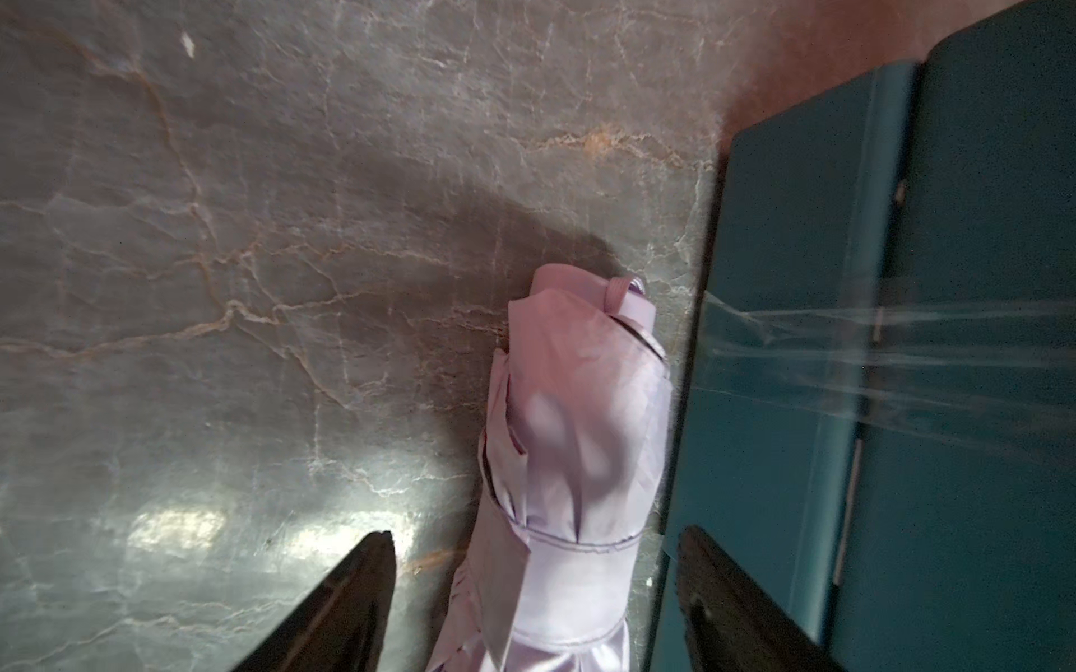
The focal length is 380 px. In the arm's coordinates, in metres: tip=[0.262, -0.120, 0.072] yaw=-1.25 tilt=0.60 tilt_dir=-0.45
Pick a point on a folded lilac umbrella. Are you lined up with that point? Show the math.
Folded lilac umbrella: at (581, 442)
Where the gripper would land if lowered vertically: (509, 515)
Gap right in the picture ≈ 0.017 m
Gap up in the picture ≈ 0.022 m
Picture right, in the arm's axes = (cos(yaw), sin(yaw)) = (cos(-1.25), sin(-1.25)) = (0.315, -0.949)
Picture up, in the arm's axes = (-sin(yaw), cos(yaw)) = (0.949, 0.315)
Move = gap right · picture right + gap up · picture up = 0.017 · (0.315, -0.949) + 0.022 · (0.949, 0.315) = (0.026, -0.009) m
Goal = tip + move = (0.262, -0.120) + (0.026, -0.009) = (0.288, -0.129) m
Distance to move = √(0.026² + (-0.009)²) = 0.028 m
Lined up (within 0.02 m)? 0.028 ≥ 0.02, so no
